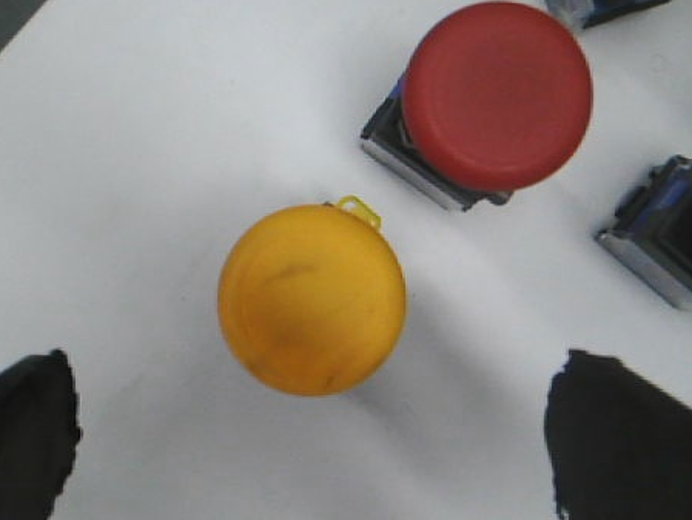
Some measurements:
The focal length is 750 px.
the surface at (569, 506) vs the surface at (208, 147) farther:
The surface at (208, 147)
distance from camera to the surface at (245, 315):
14.9 cm
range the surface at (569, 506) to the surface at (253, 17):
16.5 cm
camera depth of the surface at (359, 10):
22.3 cm
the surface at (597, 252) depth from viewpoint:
22.9 cm
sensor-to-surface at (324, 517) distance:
22.4 cm
